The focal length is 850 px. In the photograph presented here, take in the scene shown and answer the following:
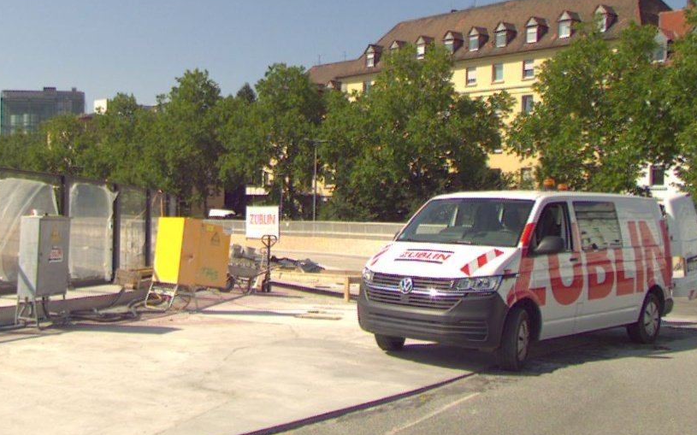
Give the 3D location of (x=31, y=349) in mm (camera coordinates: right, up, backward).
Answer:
(-3445, -1402, -8841)

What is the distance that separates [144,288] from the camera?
14.8 metres

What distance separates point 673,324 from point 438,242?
19.3ft

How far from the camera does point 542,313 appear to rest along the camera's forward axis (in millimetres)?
10126

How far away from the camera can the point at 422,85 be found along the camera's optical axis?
7682 centimetres

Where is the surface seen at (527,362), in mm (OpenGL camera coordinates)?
(1870, -1517, -9815)

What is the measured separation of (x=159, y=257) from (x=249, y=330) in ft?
9.36

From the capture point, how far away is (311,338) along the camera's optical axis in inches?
443

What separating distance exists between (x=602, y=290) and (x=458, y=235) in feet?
6.51

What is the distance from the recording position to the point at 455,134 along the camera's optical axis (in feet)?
234

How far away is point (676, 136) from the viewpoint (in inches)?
2514

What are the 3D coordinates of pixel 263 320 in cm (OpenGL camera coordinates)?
(-129, -150, -1284)

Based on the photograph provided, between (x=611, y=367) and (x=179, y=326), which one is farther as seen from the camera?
(x=179, y=326)

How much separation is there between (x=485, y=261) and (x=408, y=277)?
85 centimetres

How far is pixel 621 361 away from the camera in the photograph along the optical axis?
9.69 metres

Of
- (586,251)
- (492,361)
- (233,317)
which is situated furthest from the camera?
(233,317)

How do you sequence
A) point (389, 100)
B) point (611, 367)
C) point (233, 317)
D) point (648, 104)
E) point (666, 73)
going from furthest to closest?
point (389, 100) > point (666, 73) > point (648, 104) > point (233, 317) > point (611, 367)

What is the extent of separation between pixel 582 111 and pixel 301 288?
51.6 meters

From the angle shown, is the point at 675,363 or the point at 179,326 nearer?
the point at 675,363

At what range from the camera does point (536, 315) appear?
10.2 meters

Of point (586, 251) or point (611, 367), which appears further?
point (586, 251)

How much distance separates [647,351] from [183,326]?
18.5 feet

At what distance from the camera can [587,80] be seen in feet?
202
